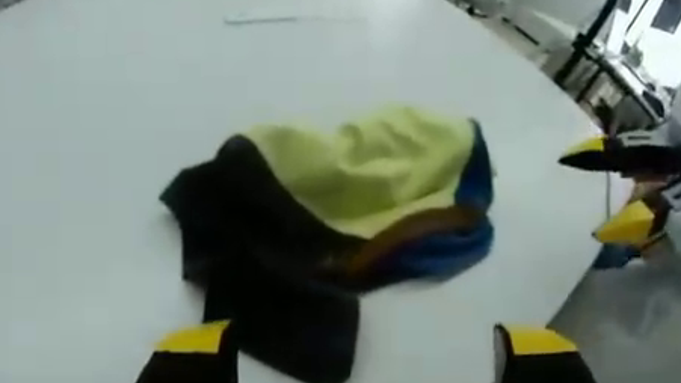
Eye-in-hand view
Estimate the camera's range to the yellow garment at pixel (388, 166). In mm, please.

The yellow garment at pixel (388, 166) lies at roughly 251 mm from the camera.

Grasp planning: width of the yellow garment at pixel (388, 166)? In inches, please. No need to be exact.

Measured across, the yellow garment at pixel (388, 166) comes to 3 in.

